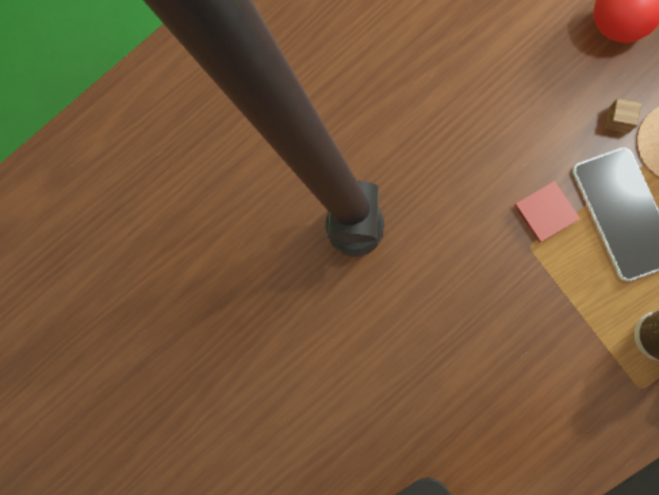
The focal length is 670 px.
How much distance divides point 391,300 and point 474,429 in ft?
0.578

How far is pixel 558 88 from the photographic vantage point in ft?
2.771

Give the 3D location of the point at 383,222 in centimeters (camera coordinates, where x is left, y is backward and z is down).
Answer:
(-6.4, -79.6, -3.0)

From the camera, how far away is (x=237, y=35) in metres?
0.315

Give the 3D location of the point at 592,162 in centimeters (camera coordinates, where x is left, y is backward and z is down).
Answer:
(-31.8, -81.7, -10.3)

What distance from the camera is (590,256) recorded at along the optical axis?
31.75 inches

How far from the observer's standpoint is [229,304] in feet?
2.698

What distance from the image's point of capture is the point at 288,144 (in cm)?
45.0

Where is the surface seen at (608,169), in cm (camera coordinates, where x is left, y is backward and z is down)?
(-33.6, -81.5, -9.4)

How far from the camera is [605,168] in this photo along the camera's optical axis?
0.815 m

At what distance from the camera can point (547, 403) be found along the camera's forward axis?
78.1 centimetres

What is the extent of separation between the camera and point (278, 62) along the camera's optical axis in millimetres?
367

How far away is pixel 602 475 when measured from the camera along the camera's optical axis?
2.507 ft
